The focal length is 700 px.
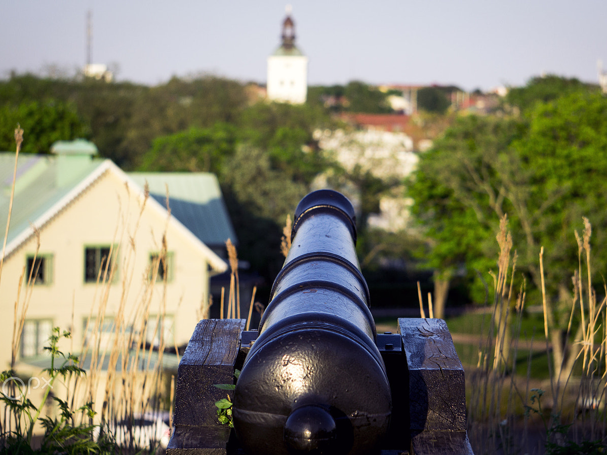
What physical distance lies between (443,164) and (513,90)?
32080 mm

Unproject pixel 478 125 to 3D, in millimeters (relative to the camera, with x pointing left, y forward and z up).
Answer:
(-6829, 26987, 3999)

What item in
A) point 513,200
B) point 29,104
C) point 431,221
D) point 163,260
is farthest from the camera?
point 29,104

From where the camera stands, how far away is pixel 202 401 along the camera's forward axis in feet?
7.69

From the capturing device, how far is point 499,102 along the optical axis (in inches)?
2148

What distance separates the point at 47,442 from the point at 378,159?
114 feet

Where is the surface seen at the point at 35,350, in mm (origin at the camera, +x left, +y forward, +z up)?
(5999, 15898, -2771)

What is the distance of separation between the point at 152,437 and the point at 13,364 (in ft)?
3.45

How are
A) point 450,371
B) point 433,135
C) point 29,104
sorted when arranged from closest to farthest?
1. point 450,371
2. point 29,104
3. point 433,135

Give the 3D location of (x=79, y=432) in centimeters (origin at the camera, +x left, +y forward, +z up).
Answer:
(81, 255, -74)

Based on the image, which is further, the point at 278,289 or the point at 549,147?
the point at 549,147

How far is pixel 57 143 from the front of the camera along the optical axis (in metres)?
20.0

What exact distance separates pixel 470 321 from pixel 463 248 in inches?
137

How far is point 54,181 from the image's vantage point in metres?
19.0

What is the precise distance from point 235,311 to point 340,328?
1.79 meters

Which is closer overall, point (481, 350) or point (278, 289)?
point (278, 289)

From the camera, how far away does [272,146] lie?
138 ft

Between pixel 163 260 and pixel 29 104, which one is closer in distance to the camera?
pixel 163 260

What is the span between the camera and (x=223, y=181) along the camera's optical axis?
32.1m

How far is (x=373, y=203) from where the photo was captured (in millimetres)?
36347

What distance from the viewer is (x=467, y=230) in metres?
24.5

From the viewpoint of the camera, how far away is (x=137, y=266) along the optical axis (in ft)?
54.9

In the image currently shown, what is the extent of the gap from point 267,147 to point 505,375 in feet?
134
